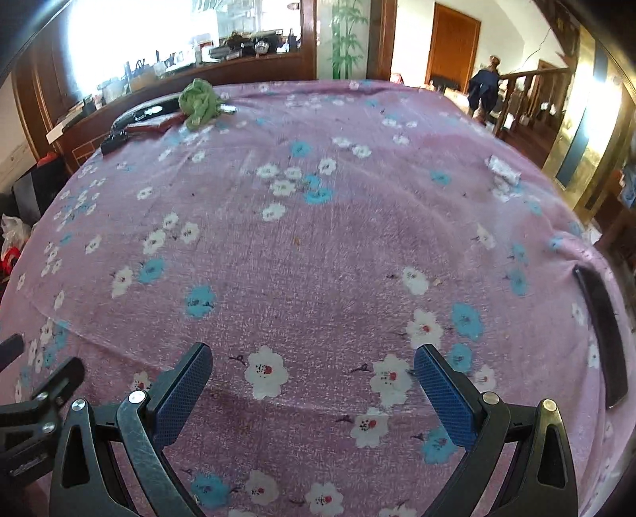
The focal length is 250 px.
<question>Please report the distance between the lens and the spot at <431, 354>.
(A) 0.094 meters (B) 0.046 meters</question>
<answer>(A) 0.094 meters</answer>
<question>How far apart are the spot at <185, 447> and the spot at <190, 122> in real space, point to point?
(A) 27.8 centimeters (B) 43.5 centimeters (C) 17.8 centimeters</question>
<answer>(B) 43.5 centimeters</answer>
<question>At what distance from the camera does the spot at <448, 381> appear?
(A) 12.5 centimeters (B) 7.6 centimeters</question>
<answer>(B) 7.6 centimeters</answer>
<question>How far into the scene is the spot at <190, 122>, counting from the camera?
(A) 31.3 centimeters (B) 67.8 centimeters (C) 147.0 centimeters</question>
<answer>(A) 31.3 centimeters</answer>
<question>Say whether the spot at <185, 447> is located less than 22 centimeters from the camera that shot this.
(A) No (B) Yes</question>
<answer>(B) Yes</answer>
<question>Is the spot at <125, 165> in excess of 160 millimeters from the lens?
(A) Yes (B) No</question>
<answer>(A) Yes</answer>
